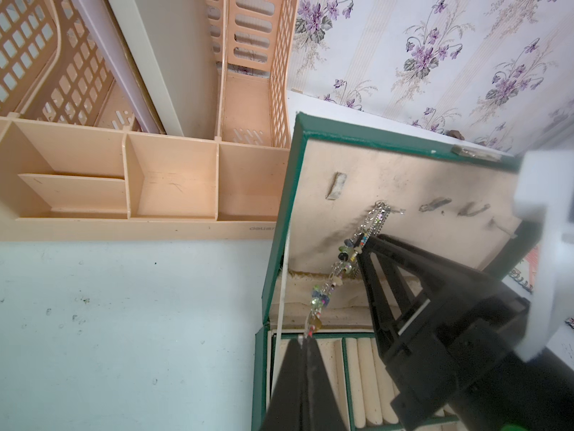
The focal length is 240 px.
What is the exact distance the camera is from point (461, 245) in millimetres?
212

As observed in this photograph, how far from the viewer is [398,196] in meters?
0.17

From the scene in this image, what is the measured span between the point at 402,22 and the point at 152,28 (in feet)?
1.43

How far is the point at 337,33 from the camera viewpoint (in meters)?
0.44

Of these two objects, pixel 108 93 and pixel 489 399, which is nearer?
pixel 489 399

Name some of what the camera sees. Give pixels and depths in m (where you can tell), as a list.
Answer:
- chain (340, 260)
- ring rolls (365, 372)
- raised lid (411, 178): 0.163 m

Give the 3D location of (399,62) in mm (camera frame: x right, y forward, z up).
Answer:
(230, 471, 290)

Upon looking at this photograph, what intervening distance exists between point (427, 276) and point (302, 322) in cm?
12.4

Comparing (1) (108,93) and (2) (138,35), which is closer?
(2) (138,35)

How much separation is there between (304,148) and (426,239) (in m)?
0.15

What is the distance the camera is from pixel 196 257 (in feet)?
0.94

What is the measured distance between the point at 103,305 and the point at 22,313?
59 millimetres

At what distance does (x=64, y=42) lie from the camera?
26.9 cm

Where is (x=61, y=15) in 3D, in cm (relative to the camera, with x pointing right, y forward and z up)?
(-23.0, 26.2, 19.3)

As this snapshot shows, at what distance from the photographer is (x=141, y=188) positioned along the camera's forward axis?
27.2cm

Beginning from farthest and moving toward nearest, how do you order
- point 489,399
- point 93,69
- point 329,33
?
point 329,33 > point 93,69 > point 489,399

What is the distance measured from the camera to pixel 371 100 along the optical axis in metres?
0.54

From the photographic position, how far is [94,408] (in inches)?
8.34
